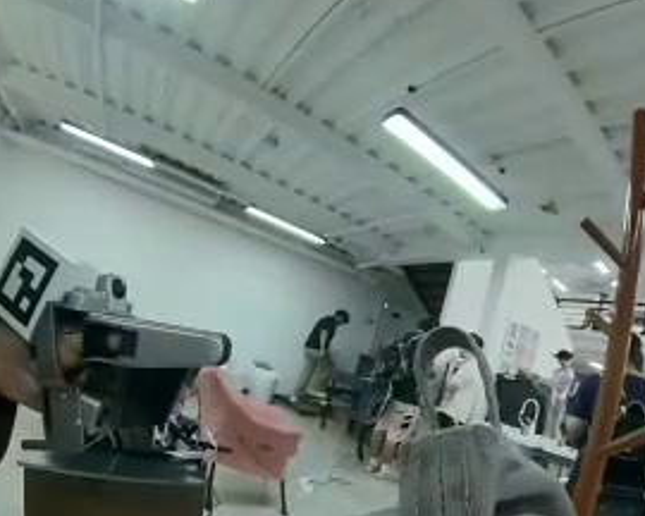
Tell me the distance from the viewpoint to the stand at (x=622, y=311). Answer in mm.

The camera is 392 mm from the stand at (x=622, y=311).

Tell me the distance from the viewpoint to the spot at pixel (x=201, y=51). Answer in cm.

Looks like 273.9 cm.

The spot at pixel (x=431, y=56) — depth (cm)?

The spot at pixel (x=431, y=56) sits about 199.8 cm away.

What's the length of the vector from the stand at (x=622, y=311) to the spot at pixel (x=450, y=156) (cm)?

It comes to 203.6 cm.

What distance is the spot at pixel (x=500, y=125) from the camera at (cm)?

Estimated at 226.3 cm.

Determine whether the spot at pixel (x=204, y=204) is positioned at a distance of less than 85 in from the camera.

No

